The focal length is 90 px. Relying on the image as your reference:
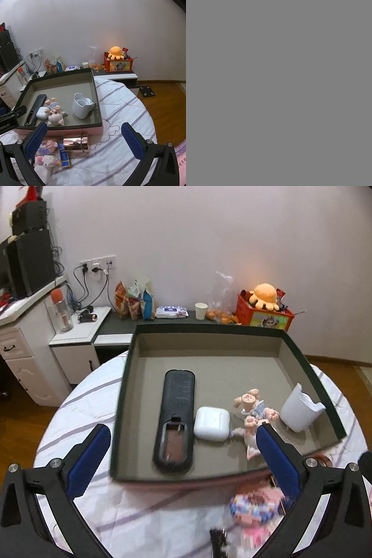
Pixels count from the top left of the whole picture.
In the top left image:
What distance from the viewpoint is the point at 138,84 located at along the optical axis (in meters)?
1.01

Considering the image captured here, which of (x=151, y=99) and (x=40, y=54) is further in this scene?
(x=151, y=99)

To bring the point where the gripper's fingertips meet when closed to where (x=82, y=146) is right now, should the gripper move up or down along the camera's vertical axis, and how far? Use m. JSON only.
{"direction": "down", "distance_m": 0.061}

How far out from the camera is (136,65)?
120.6 centimetres

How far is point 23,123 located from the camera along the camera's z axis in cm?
22.4

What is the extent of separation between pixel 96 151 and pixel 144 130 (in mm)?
135

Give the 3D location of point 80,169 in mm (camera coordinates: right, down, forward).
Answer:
(-23, 166, 138)

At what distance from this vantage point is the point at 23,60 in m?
0.93

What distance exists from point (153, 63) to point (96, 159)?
158.8cm

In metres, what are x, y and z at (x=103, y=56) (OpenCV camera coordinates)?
(0.144, -0.476, 1.090)

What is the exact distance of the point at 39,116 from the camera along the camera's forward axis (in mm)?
227

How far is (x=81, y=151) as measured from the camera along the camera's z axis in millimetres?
154

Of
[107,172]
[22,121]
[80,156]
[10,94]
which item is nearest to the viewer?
[107,172]

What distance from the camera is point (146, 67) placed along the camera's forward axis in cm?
123.5

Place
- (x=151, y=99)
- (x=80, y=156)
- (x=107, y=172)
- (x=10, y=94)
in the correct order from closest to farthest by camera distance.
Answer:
(x=107, y=172)
(x=80, y=156)
(x=10, y=94)
(x=151, y=99)

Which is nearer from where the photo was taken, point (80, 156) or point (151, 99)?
point (80, 156)

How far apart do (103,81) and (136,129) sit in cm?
22.1

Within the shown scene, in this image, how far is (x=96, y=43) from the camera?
97.4 cm

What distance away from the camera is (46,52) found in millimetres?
967

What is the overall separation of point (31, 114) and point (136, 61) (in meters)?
1.37

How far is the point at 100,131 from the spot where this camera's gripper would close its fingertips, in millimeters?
80

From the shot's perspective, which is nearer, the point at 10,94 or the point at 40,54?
the point at 10,94

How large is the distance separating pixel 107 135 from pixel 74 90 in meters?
0.20

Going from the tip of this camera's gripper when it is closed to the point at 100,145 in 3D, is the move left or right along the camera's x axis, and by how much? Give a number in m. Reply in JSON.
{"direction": "right", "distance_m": 0.034}

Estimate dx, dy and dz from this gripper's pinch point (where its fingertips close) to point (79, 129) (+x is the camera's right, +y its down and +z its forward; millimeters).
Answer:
(-14, 31, 45)

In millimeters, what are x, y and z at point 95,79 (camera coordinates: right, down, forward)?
(10, -55, 369)

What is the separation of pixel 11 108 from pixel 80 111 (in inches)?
52.79
